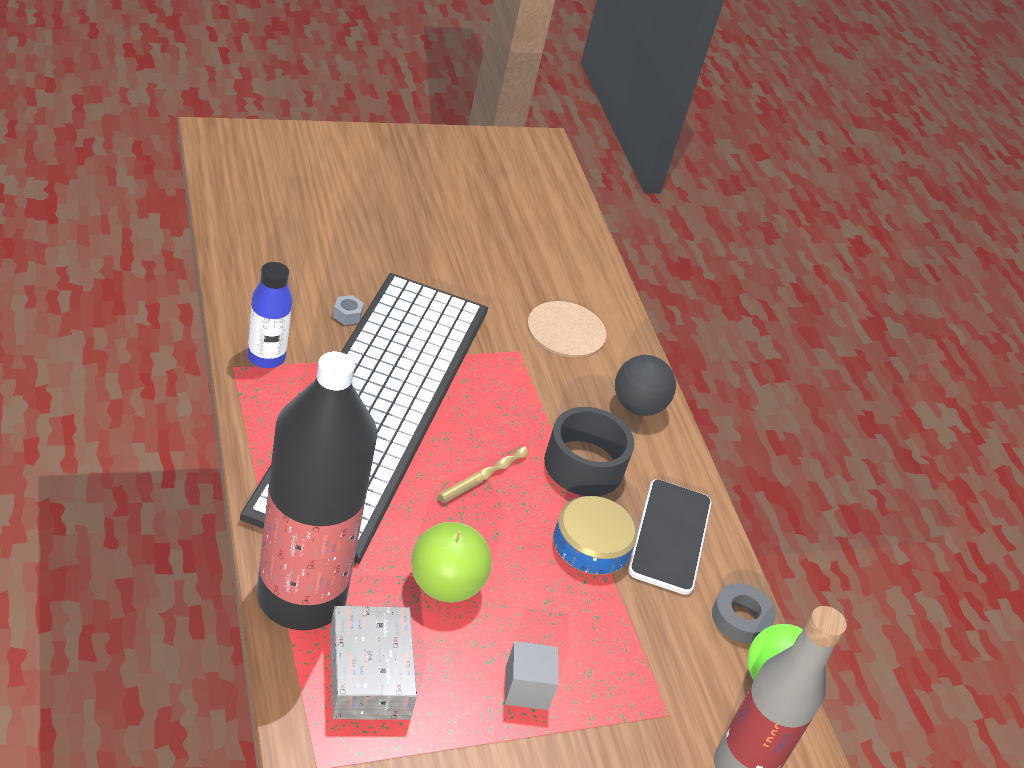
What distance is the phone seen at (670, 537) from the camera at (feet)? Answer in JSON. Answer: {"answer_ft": 4.9}
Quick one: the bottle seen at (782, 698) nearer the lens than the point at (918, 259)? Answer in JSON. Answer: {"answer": true}
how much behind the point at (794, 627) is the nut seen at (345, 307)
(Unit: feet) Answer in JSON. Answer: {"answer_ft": 1.0}
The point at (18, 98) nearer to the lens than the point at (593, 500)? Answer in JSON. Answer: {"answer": false}
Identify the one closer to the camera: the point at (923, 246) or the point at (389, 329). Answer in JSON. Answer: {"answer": "point at (389, 329)"}
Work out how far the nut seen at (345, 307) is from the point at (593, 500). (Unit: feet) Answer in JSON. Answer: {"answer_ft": 1.3}
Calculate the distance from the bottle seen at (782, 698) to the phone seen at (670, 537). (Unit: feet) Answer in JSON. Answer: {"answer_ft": 1.1}
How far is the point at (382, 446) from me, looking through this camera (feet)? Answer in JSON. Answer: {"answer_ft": 4.9}
